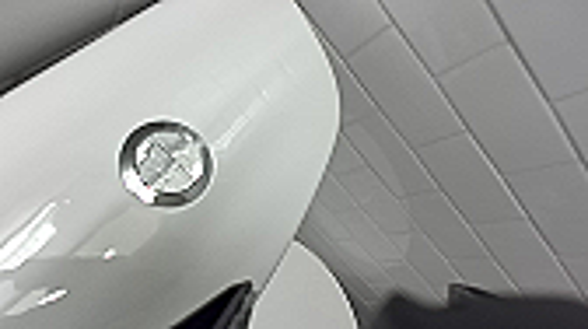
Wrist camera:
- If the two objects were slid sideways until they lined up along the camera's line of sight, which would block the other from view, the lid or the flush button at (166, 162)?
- The flush button
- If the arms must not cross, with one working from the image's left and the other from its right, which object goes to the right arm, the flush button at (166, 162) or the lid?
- The lid
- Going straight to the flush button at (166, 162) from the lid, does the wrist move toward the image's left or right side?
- Left
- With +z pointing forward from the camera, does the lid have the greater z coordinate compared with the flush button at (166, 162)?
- Yes
